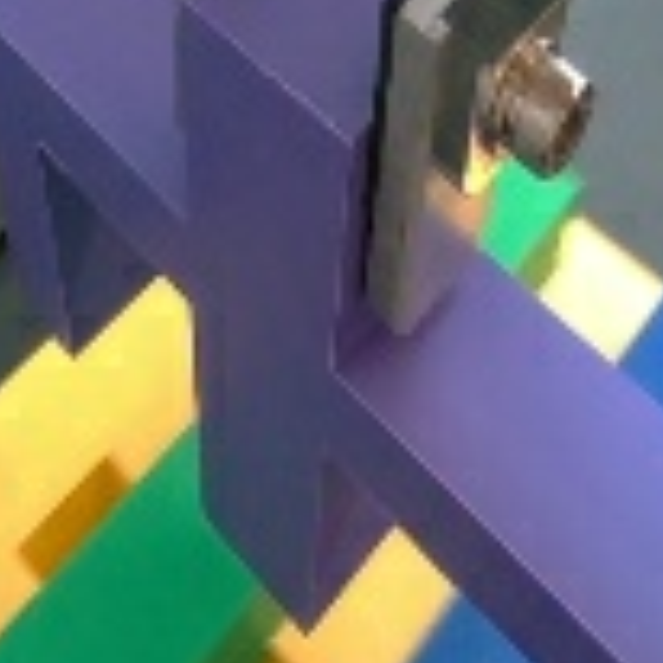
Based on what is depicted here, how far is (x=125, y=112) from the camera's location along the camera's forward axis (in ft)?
0.557

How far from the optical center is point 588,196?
1.361ft

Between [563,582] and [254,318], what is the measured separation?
0.178 ft

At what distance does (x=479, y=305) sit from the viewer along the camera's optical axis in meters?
0.155

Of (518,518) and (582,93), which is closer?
(582,93)

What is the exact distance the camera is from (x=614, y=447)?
5.68 inches

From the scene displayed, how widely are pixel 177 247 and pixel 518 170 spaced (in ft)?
0.531

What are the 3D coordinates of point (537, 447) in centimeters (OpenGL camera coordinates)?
(2.9, -1.2, -14.3)

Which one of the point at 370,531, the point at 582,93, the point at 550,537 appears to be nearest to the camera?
the point at 582,93

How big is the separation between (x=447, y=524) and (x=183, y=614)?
101mm

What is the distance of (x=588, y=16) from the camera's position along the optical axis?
470 millimetres

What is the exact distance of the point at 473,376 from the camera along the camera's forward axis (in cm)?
14.9

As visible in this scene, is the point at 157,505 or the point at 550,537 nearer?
the point at 550,537

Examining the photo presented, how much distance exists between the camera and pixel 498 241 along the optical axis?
0.946 ft

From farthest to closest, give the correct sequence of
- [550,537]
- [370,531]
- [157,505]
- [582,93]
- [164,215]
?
[157,505], [370,531], [164,215], [550,537], [582,93]

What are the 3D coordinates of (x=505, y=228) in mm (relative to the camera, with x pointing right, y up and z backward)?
(49, 22, -291)

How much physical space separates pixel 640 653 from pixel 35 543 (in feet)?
0.601

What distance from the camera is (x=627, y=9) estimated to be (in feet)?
1.555

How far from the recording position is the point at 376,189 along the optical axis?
129 mm

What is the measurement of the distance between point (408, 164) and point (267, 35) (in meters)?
0.024

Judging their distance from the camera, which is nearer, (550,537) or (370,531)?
(550,537)

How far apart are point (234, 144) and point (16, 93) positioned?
0.065 meters

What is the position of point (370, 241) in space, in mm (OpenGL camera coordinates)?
(5, 9, -135)
